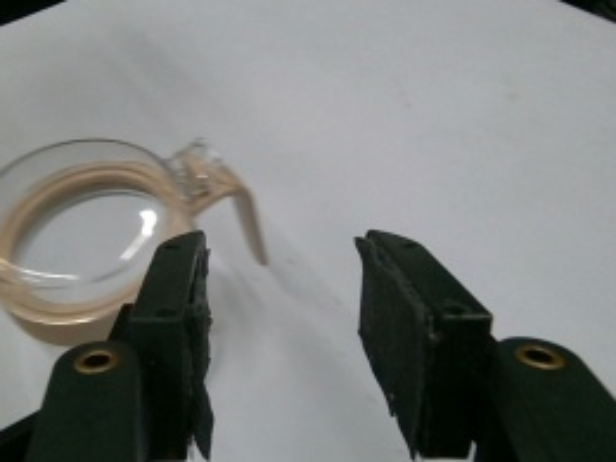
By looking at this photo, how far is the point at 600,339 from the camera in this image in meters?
0.260

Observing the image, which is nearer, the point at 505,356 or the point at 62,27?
the point at 505,356

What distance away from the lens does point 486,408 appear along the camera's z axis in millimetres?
73

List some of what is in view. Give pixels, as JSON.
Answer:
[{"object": "jar", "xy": [77, 231]}]

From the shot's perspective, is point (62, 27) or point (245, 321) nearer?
point (245, 321)

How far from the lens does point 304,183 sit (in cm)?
32.6

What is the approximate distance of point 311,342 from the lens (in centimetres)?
25.8

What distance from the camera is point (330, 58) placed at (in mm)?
409

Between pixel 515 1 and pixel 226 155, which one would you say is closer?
pixel 226 155

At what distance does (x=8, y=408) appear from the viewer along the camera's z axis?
23.4 centimetres

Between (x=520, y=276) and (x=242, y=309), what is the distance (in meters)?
0.145

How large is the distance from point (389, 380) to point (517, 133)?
301mm

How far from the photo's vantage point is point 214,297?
10.81 inches

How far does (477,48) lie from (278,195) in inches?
8.17

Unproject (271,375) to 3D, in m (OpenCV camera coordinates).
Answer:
(-0.018, 0.069, 0.246)

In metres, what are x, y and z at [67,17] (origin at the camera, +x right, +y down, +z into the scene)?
(-0.225, -0.200, 0.457)

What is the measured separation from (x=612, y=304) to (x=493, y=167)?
0.103 meters

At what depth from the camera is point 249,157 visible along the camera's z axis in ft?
1.117
